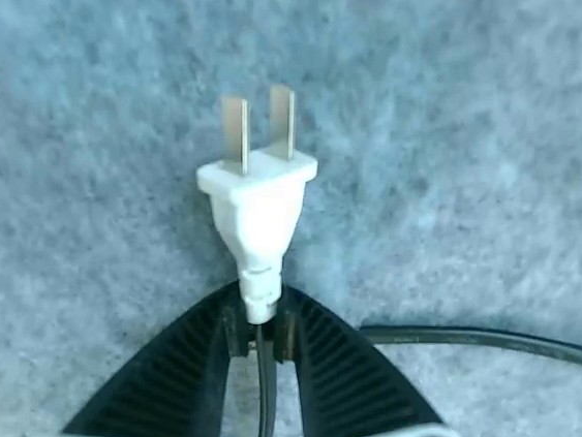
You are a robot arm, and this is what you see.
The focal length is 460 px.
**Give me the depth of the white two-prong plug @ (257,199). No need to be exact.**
9 centimeters, roughly.

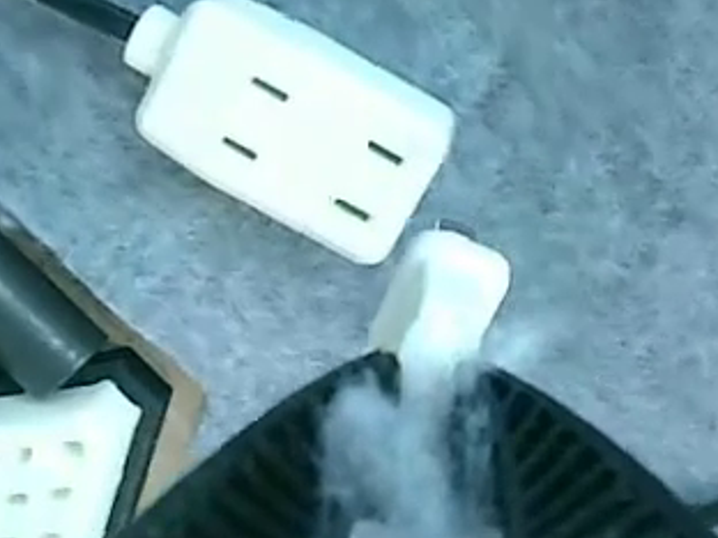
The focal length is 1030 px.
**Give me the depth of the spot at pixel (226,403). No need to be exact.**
22 centimeters, roughly.

